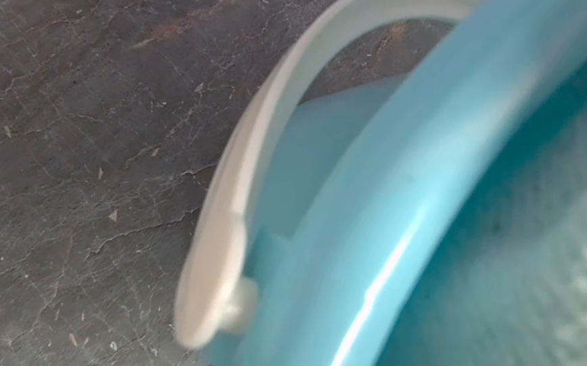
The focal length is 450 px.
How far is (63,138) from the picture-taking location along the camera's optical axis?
0.816 ft

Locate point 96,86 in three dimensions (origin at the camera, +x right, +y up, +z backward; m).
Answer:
(-0.118, 0.054, -0.258)

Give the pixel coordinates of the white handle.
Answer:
(268,117)

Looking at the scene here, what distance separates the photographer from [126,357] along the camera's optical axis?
0.247m

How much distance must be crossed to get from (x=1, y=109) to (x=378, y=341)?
0.253 m

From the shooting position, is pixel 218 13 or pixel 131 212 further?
pixel 218 13

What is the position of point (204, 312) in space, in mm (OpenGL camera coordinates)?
(-16, -21, -79)

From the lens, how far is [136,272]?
25.4cm

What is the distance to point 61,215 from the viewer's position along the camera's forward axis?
24.4 centimetres

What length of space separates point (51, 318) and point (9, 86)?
12.4cm

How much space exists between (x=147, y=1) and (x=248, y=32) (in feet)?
0.218

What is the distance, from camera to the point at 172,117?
0.891 ft

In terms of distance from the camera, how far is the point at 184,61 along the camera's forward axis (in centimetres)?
27.8

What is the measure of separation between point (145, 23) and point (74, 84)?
0.057 m

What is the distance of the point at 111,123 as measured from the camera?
259 mm

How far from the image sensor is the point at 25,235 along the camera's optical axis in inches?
9.31
